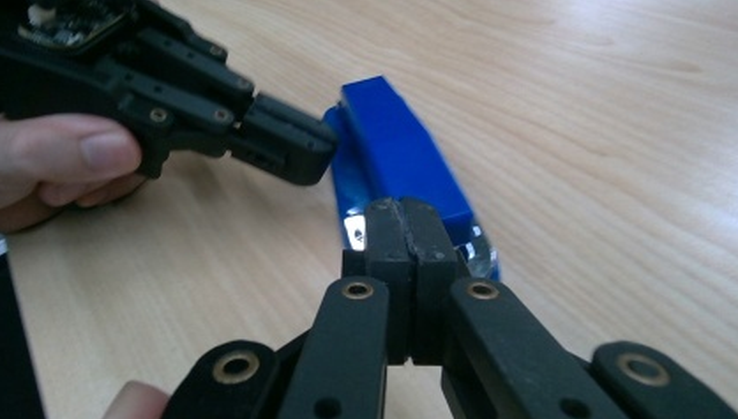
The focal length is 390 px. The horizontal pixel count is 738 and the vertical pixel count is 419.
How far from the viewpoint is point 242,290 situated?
0.168 m

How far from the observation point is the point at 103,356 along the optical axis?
0.517 feet

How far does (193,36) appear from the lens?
0.165 m

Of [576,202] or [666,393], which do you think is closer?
[666,393]

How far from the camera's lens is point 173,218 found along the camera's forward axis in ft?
0.653

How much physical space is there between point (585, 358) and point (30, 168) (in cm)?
20.6

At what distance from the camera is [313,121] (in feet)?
0.552

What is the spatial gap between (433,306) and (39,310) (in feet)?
0.636

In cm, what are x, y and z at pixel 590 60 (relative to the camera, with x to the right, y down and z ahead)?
(13.7, -9.2, 23.7)

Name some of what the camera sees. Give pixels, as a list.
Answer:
- stapler (403, 158)

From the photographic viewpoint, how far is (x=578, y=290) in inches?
5.94

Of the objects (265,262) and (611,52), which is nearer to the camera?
(265,262)

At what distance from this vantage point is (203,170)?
0.219 meters

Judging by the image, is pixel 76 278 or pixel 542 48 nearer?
pixel 76 278

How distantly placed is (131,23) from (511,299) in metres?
0.171

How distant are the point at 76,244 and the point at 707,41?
0.380 metres

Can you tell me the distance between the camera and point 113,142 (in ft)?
0.424

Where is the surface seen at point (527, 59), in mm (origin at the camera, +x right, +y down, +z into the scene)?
(101, -96, 246)
